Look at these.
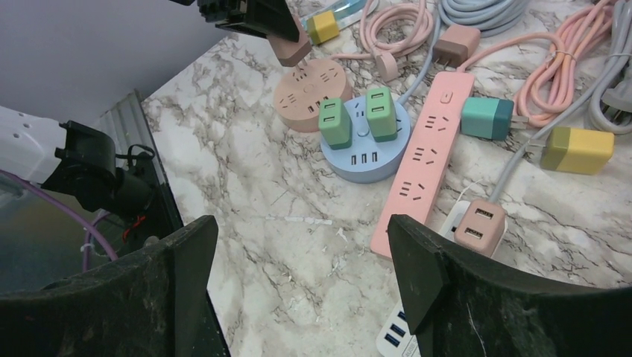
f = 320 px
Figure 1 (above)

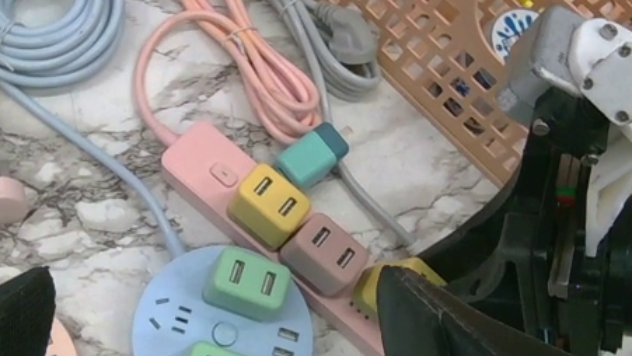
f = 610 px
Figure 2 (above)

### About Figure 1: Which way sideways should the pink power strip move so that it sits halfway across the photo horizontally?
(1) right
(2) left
(2) left

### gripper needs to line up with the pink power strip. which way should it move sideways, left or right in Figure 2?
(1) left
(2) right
(1) left

